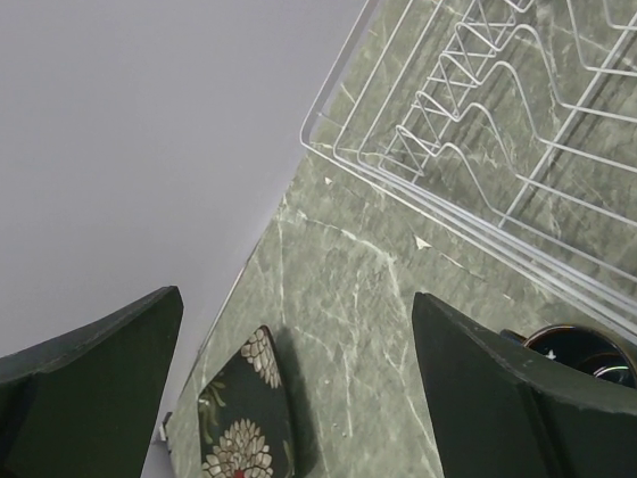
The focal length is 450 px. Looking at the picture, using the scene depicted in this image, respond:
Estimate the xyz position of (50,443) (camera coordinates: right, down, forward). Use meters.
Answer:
(-0.047, 0.036, 0.077)

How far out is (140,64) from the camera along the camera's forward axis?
528mm

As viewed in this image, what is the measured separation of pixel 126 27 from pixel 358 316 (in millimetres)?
417

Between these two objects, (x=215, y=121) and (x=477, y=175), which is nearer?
(x=477, y=175)

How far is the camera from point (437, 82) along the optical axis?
0.48m

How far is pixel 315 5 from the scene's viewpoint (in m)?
0.59

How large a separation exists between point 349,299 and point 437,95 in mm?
238

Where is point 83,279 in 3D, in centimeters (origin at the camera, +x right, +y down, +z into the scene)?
(-32.6, 5.6, 60.9)

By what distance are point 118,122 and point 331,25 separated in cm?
30.8

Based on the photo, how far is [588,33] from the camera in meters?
0.36

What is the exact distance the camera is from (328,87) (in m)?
0.64

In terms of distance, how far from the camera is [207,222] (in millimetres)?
659

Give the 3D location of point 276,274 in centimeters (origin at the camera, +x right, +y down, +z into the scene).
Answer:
(-5.8, 5.0, 61.7)

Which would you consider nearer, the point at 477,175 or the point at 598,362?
the point at 598,362

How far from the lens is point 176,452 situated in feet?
2.29

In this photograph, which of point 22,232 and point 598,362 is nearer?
point 598,362

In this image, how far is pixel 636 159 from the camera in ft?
0.99

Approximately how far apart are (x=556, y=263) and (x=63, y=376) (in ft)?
1.08

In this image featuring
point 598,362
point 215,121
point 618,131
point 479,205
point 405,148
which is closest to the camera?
point 598,362

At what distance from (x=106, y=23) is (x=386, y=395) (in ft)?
1.63

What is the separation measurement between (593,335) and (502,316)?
120mm

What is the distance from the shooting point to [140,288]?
25.80 inches

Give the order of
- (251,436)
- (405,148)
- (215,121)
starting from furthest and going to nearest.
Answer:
1. (215,121)
2. (251,436)
3. (405,148)
